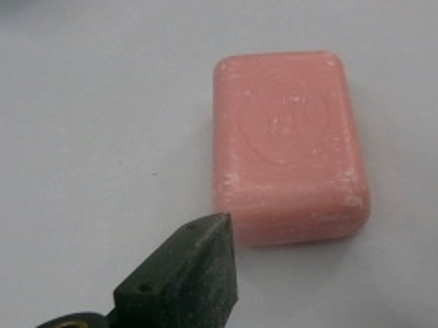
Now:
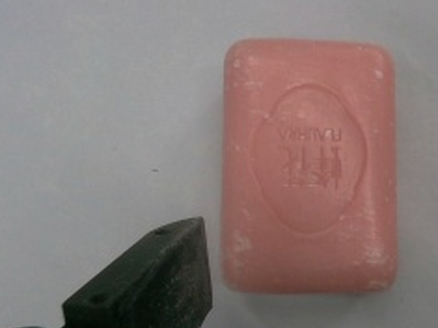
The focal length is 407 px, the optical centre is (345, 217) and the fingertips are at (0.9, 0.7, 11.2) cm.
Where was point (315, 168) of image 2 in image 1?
[289, 122]
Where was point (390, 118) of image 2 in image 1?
[345, 90]
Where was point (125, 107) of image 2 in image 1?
[131, 133]
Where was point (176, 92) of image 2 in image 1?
[173, 120]
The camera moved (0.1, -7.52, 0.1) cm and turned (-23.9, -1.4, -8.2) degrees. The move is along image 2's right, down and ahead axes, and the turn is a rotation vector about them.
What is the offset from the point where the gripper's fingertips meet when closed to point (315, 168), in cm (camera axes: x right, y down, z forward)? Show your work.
Same point in image 1: (289, 122)
Lens distortion: small
With the camera's turn undone = (289, 122) rotated by (23.9, 1.4, 8.2) degrees = (319, -98)
Disparity in y = -98 − 168 = -266 px
Pixels from centre = -98 − 217 = -315 px
Depth = (focal length × move down − pixels from centre × move ahead) ÷ disparity = (407 × (-7.52) − (-315) × 0.1) ÷ (-266) = (-3060.64 − (-31.5)) ÷ (-266) = -3029.14 ÷ (-266) = 11.4 cm
Right of the camera = (x − centre x) × depth ÷ focal length = (315 − 345) × 11.4 ÷ 407 = -0.8 cm
Down from the camera = (y − centre y) × depth ÷ focal length = (168 − 217) × 11.4 ÷ 407 = -1.4 cm
Offset = (right, down, depth) − fingertips = (-0.8, -1.4, 11.4) − (0.9, 0.7, 11.2) = (-1.7, -2.1, 0.2) cm
Would closing now pinch that exact spot? no
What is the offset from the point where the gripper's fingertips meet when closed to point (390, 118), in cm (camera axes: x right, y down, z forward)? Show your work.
Same point in image 1: (345, 90)
Lens distortion: small
With the camera's turn undone = (345, 90) rotated by (23.9, 1.4, 8.2) degrees = (394, -137)
Disparity in y = -137 − 118 = -255 px
Pixels from centre = -137 − 217 = -354 px
Depth = (focal length × move down − pixels from centre × move ahead) ÷ disparity = (407 × (-7.52) − (-354) × 0.1) ÷ (-255) = (-3060.64 − (-35.4)) ÷ (-255) = -3025.24 ÷ (-255) = 11.9 cm
Right of the camera = (x − centre x) × depth ÷ focal length = (390 − 345) × 11.9 ÷ 407 = 1.3 cm
Down from the camera = (y − centre y) × depth ÷ focal length = (118 − 217) × 11.9 ÷ 407 = -2.9 cm
Offset = (right, down, depth) − fingertips = (1.3, -2.9, 11.9) − (0.9, 0.7, 11.2) = (0.4, -3.6, 0.7) cm
Would closing now pinch that exact spot? no
